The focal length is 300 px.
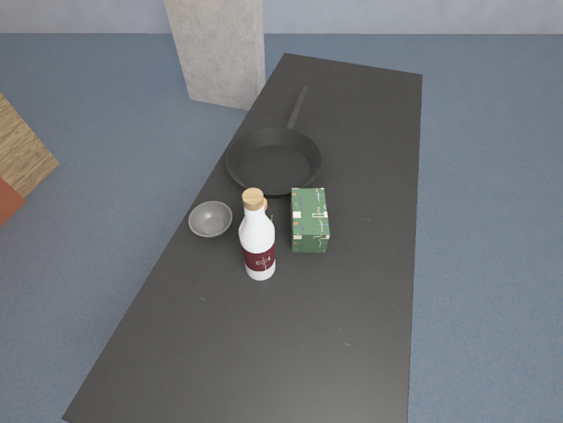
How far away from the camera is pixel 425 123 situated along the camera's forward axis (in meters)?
1.933

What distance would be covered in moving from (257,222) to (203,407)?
0.306 meters

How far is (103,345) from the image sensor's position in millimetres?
1126

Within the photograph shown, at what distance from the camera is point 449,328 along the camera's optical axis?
3.851 feet

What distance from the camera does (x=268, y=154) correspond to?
803 millimetres

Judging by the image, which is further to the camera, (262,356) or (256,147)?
(256,147)

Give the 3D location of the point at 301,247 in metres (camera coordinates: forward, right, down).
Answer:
(0.612, 0.041, 0.073)

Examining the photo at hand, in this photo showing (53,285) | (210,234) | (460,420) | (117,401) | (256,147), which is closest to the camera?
(117,401)

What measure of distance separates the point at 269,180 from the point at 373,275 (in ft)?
1.091

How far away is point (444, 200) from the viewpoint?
155.4 centimetres

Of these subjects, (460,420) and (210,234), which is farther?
(460,420)

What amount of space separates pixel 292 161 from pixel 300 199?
7.64 inches

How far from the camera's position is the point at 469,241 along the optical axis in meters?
1.409

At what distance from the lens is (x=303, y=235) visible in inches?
22.61

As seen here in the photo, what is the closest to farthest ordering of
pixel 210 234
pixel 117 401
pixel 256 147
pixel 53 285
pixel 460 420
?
pixel 117 401 → pixel 210 234 → pixel 256 147 → pixel 460 420 → pixel 53 285

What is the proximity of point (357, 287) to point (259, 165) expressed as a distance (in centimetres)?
39.1

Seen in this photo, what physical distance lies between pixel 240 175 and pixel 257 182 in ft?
0.174

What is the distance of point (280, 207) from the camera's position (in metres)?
0.702

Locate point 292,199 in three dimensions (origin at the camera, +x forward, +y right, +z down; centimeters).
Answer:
(62.3, 2.3, -2.4)

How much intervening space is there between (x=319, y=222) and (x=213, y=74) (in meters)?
1.612

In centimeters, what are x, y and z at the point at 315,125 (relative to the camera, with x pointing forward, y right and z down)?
(88.2, 10.2, -25.4)

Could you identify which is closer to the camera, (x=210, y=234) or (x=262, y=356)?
(x=262, y=356)

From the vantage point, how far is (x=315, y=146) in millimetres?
767
